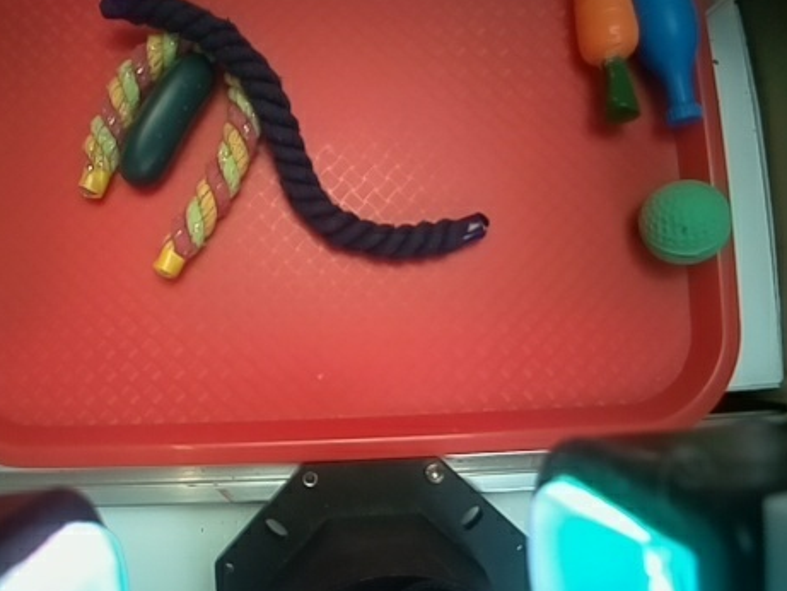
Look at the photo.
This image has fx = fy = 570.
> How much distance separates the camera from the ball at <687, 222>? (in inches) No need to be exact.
approximately 10 in
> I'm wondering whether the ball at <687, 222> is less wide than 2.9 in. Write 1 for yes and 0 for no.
1
